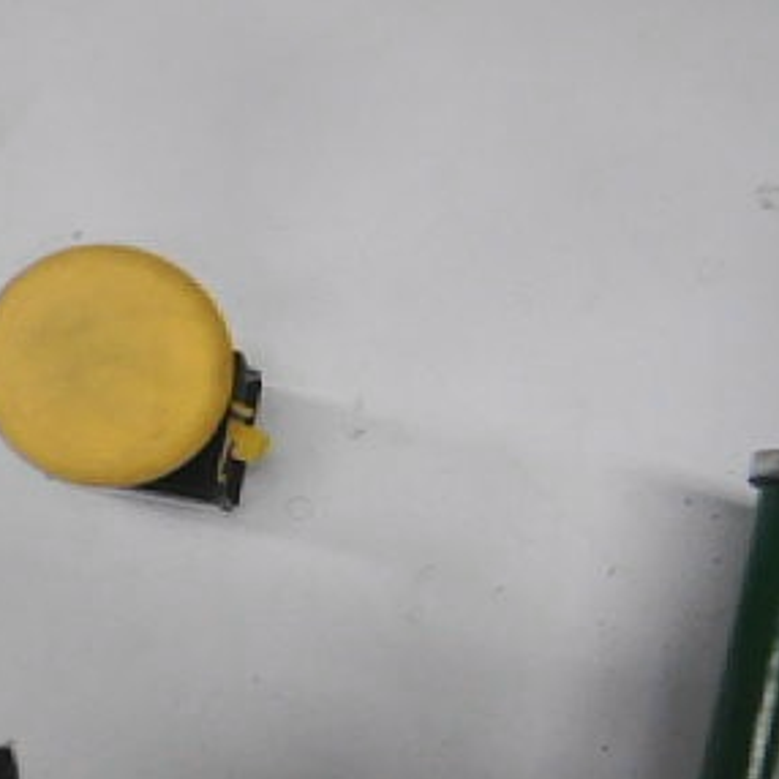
Operator: From where this photo was taken, how far away is the yellow button?
Robot: The image puts the yellow button at a depth of 20.5 cm.
Operator: Can I get the width of the yellow button?
Robot: Edge to edge, the yellow button spans 3.8 cm.
